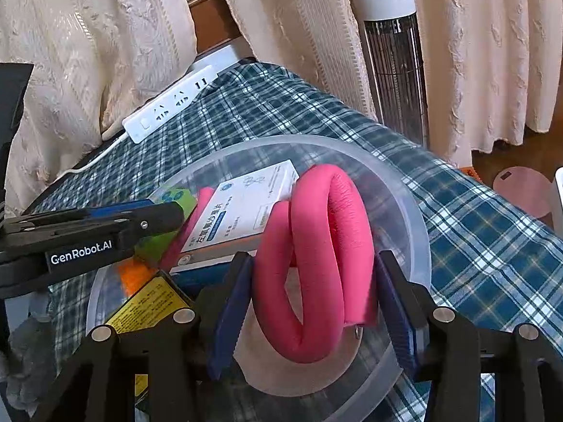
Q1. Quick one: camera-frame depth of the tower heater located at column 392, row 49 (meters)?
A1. From the viewpoint of this photo, the tower heater located at column 392, row 49 is 0.530 m away.

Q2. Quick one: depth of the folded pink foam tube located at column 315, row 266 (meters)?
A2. From the viewpoint of this photo, the folded pink foam tube located at column 315, row 266 is 0.100 m away.

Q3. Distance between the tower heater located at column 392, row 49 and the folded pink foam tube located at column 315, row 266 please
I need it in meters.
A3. The real-world distance between the tower heater located at column 392, row 49 and the folded pink foam tube located at column 315, row 266 is approximately 0.538 m.

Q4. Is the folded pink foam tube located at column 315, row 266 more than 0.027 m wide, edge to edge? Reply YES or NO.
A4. YES

